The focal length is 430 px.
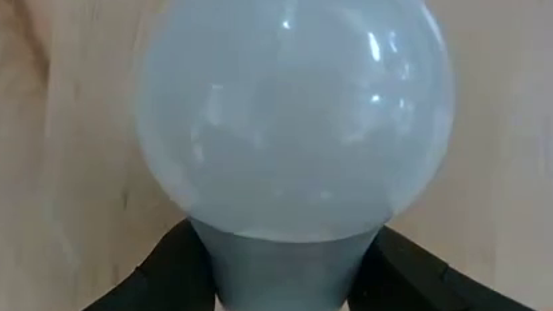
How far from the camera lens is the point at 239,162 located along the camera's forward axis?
0.246 feet

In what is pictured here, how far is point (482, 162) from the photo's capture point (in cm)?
13.9

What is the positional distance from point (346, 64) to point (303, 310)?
0.172 ft

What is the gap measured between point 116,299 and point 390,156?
5.0 centimetres

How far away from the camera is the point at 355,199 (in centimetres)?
7.6

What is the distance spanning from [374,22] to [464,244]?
9.2cm

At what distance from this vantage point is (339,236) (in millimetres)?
78

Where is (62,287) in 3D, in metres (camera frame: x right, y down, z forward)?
(-0.066, 0.041, 0.129)

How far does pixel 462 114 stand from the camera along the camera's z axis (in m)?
0.139

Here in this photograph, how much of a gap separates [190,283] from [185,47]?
0.132ft

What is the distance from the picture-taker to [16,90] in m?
0.128

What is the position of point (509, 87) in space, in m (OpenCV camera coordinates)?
(0.073, -0.021, 0.140)

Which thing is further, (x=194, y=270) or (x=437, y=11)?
(x=437, y=11)

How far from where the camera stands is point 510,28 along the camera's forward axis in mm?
140

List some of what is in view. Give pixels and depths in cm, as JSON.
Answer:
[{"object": "frosted white lightbulb", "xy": [294, 123], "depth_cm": 7.3}]

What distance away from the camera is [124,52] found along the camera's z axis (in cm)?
13.1

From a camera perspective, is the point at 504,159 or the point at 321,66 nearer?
the point at 321,66
